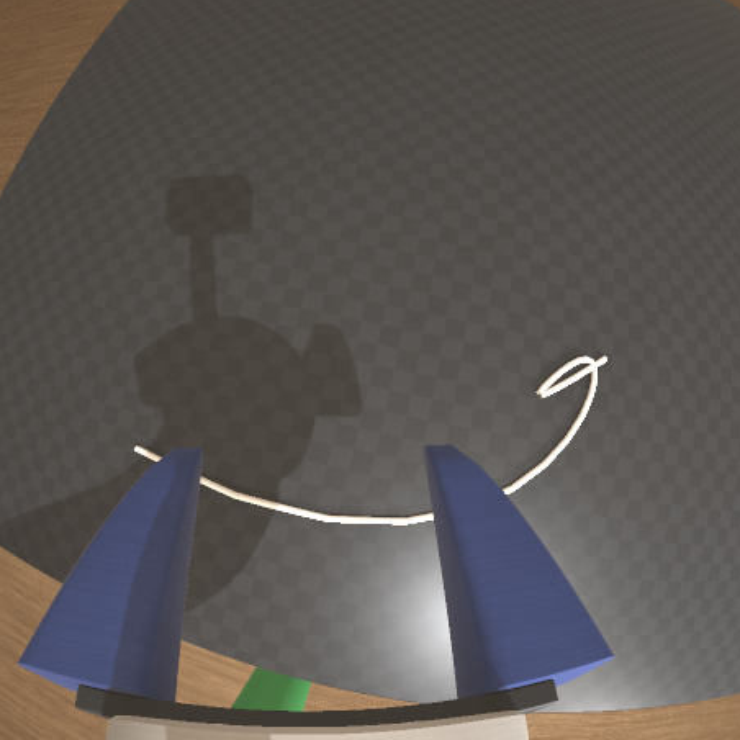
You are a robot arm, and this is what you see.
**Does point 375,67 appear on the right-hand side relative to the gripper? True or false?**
true

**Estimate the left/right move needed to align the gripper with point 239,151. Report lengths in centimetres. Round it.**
6 centimetres to the left

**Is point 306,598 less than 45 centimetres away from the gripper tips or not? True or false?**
true

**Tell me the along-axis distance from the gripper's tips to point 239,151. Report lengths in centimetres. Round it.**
31 centimetres

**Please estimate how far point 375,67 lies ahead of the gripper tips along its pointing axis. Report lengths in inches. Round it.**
15 inches

